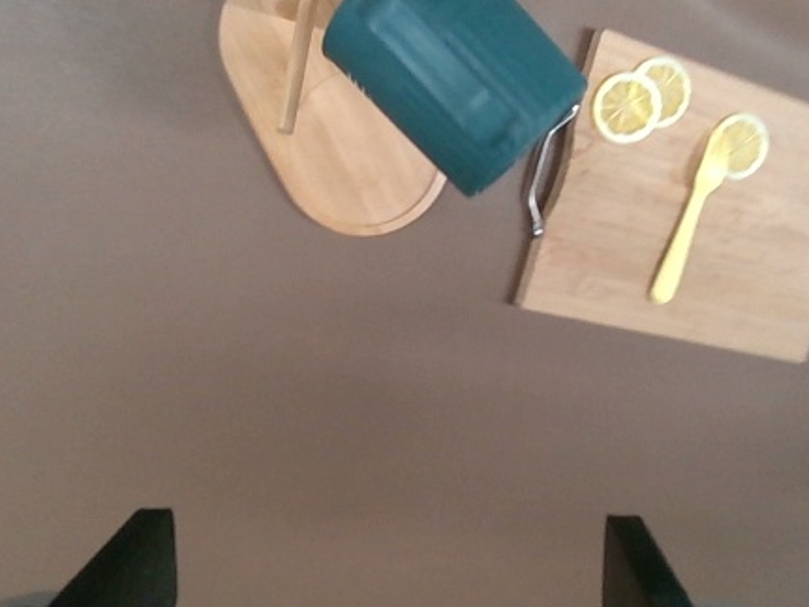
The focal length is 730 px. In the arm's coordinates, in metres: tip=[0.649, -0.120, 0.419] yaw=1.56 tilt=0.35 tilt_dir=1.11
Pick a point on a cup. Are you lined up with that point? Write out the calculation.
Cup: at (451, 59)
Going straight down, the gripper lands at: (249, 239)
Gap right in the picture ~ 0.053 m
Gap up in the picture ~ 0.114 m
Picture right, in the arm's axes = (cos(yaw), sin(yaw)) = (cos(1.56), sin(1.56)) = (0.011, 1.000)
Picture up, in the arm's axes = (-sin(yaw), cos(yaw)) = (-1.000, 0.011)
Move = gap right * picture right + gap up * picture up = 0.053 * (0.011, 1.000) + 0.114 * (-1.000, 0.011) = (-0.113, 0.054) m
New position = tip + move = (0.649, -0.120) + (-0.113, 0.054) = (0.536, -0.066) m
Length of the move = sqrt((-0.113)**2 + 0.054**2) = 0.125 m
Lined up (within 0.02 m)? 0.125 >= 0.02, so no
